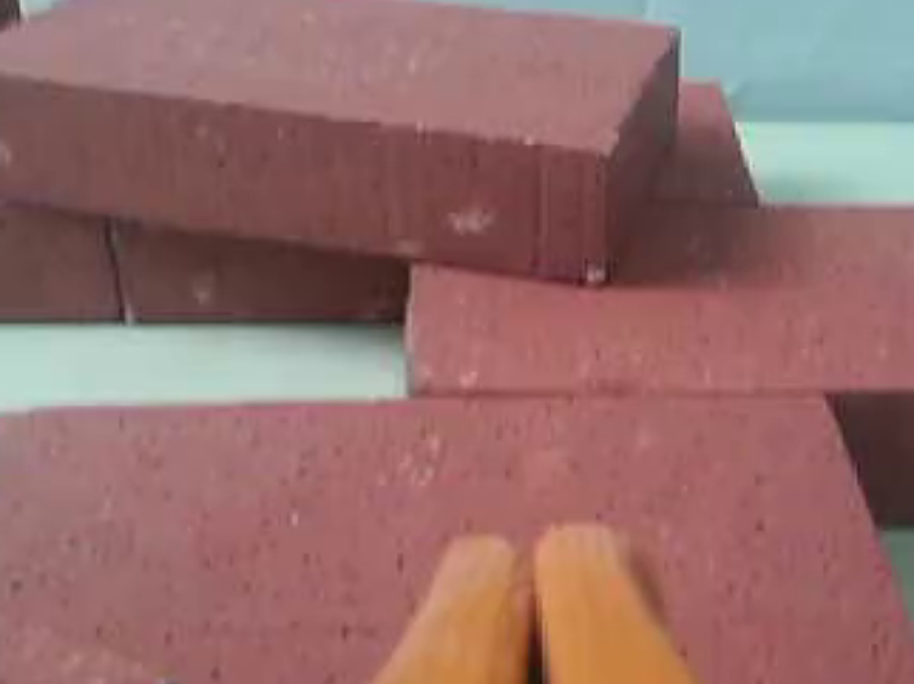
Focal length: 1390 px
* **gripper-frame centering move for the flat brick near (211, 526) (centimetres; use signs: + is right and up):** [-8.1, -11.2]
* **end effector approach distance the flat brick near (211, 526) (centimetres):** 20.7
